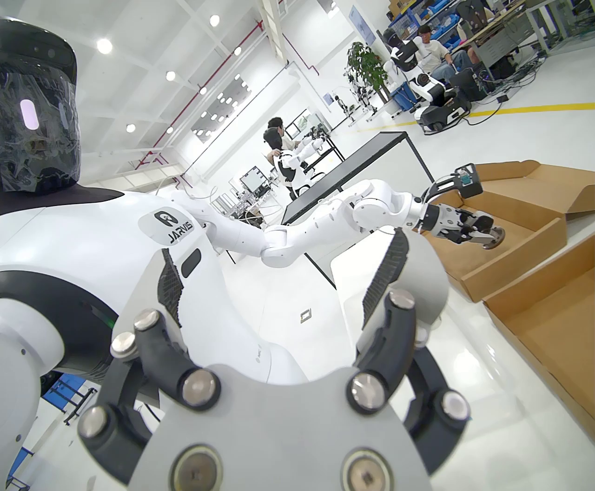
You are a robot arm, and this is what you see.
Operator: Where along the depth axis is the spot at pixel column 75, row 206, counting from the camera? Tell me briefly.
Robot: Looks like 28.3 cm.
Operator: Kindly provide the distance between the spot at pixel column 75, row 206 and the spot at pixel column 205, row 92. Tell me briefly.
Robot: About 656.0 cm, straight-line.
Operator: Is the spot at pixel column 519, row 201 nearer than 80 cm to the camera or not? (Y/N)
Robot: Y
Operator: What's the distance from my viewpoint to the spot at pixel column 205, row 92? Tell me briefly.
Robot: Its depth is about 547.3 cm.
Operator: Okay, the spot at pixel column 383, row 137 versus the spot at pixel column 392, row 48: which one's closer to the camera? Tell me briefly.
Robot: I'd say the spot at pixel column 383, row 137.
